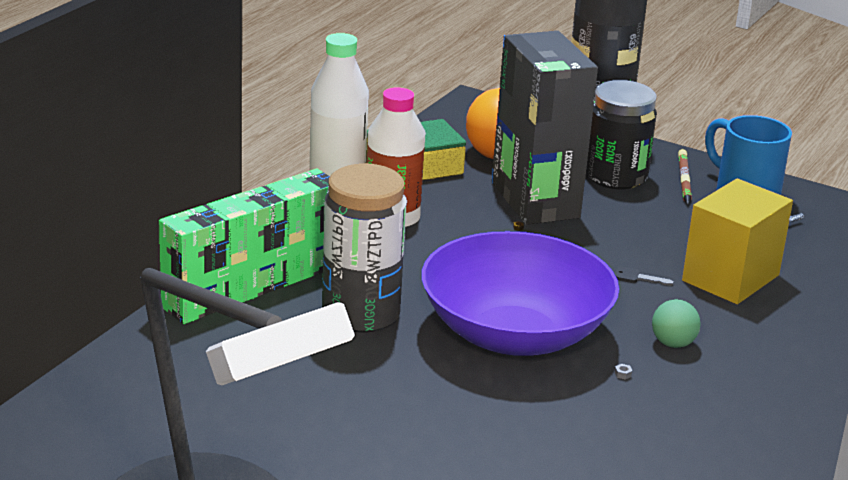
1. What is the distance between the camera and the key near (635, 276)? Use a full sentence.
The range from the camera to the key near (635, 276) is 1.59 meters.
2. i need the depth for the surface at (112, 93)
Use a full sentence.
From where the picture was taken, the surface at (112, 93) is about 1.91 meters away.
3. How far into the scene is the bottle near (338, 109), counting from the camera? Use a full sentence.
The bottle near (338, 109) sits 1.62 meters from the camera.
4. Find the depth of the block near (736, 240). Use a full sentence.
The camera depth at the block near (736, 240) is 1.53 meters.
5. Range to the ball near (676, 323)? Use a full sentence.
Relative to the camera, the ball near (676, 323) sits at a depth of 1.46 meters.
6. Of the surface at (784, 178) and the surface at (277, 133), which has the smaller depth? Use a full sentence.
Between the surface at (784, 178) and the surface at (277, 133), the one more in the foreground is the surface at (784, 178).
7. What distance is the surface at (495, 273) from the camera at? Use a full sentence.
The camera is separated from the surface at (495, 273) by 1.54 meters.
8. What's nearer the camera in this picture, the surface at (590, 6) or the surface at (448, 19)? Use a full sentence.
Of the two, the surface at (590, 6) and the surface at (448, 19), the one nearest the camera is the surface at (590, 6).
